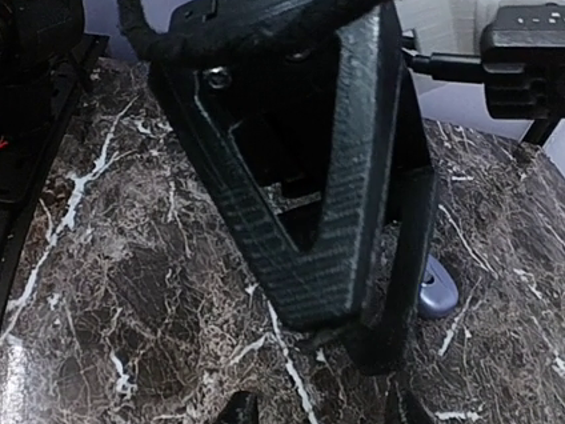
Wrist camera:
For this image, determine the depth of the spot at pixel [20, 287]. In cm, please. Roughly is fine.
Somewhere near 28 cm.

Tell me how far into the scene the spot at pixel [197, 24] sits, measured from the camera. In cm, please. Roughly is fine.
Close to 12 cm.

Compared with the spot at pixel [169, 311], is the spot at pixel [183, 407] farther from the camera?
No

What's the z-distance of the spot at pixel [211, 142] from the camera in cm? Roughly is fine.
Close to 11 cm.

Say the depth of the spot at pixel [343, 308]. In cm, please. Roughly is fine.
It's about 9 cm away.

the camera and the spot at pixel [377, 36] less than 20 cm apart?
Yes

